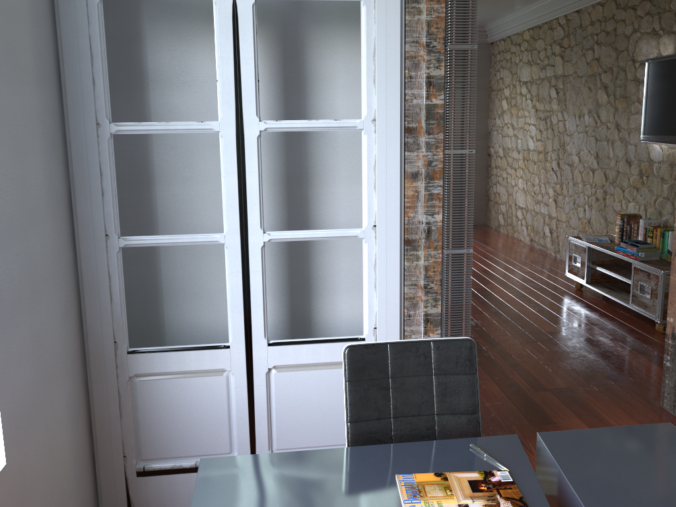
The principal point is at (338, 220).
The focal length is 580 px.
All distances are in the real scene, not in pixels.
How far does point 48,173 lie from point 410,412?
1.44 metres

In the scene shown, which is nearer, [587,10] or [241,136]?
[241,136]

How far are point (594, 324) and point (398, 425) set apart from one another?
339 cm

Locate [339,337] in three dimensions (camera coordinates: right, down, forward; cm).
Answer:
(1, 48, 241)

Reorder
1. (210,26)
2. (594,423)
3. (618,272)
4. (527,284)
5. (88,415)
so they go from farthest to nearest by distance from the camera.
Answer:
(527,284) > (618,272) > (594,423) > (210,26) > (88,415)

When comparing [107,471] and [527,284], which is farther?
[527,284]

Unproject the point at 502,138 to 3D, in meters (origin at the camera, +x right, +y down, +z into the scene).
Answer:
(2.39, -1.20, 8.53)

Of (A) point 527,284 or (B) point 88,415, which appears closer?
(B) point 88,415

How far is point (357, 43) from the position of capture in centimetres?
256

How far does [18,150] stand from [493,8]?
6.68m

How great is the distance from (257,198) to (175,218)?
527mm

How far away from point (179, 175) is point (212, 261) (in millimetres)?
411

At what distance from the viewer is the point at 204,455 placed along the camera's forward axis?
2.42 meters

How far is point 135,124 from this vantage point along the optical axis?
7.14ft

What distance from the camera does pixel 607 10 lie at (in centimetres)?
578

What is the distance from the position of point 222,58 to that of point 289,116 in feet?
1.59

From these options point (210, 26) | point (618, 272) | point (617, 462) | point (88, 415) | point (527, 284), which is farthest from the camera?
point (527, 284)

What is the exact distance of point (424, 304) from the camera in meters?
2.40

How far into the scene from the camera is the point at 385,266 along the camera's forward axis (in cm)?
235

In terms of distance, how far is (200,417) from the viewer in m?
2.39

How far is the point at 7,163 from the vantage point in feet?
5.54

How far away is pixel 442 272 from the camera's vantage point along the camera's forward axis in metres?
2.39

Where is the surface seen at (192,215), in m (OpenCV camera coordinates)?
(-0.65, -0.02, 2.60)
